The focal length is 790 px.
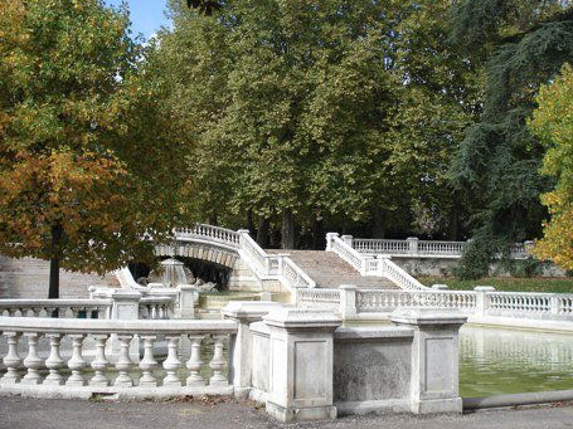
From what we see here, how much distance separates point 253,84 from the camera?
38840 mm

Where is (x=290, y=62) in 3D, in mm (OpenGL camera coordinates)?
(196, 7925, -41084)

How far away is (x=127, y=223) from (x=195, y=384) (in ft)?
31.6

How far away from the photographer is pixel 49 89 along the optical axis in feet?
60.6

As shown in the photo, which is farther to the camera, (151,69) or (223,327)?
(151,69)

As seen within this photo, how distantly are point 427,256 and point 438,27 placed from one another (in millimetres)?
12104

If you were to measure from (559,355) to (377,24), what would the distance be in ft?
88.2

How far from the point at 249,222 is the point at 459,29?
1926cm

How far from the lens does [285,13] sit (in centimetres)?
3993

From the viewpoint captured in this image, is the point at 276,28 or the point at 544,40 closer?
the point at 544,40

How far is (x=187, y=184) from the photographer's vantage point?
1954 centimetres

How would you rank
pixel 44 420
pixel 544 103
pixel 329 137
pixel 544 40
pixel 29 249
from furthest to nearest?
pixel 329 137 → pixel 544 40 → pixel 544 103 → pixel 29 249 → pixel 44 420

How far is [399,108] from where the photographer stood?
40.0 metres

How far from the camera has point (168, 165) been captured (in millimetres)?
19364

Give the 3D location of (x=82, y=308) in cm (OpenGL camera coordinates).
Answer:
(-373, -172, -1461)

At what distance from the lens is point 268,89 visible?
3980 cm

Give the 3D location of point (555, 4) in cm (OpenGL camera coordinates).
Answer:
(1242, 969, -3616)

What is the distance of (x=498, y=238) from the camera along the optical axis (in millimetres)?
35528

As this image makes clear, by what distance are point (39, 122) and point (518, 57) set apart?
21.8m

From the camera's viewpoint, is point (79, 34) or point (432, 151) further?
point (432, 151)

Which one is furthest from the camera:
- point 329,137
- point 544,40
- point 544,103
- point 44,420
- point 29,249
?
point 329,137

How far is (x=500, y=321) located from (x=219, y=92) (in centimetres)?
2178

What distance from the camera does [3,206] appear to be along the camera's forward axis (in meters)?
17.5
